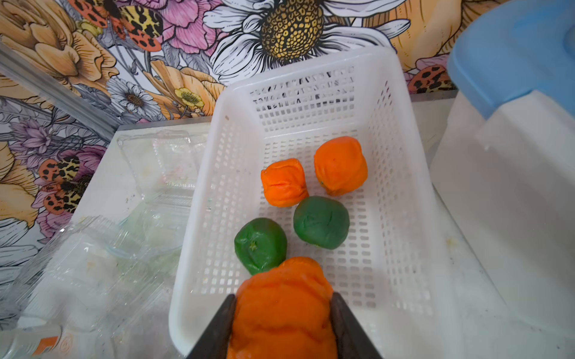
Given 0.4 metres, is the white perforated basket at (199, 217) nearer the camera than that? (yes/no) Yes
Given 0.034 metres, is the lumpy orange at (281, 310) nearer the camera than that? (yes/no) No
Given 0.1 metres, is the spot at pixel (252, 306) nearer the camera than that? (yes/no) Yes
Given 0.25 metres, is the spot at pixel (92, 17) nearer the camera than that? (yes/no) No
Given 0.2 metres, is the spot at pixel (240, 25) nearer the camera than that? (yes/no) No
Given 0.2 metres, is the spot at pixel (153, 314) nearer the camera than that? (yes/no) No
